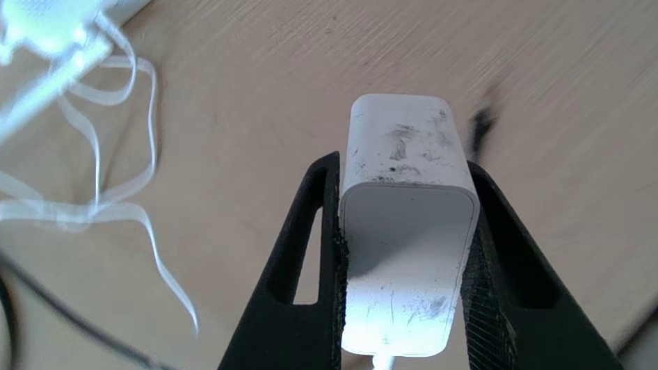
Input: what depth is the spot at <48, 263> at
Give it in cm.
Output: 35.6 centimeters
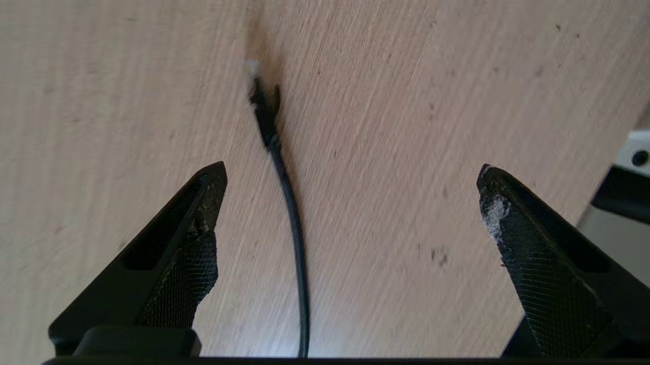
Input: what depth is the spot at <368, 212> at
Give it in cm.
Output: 18.7 centimeters
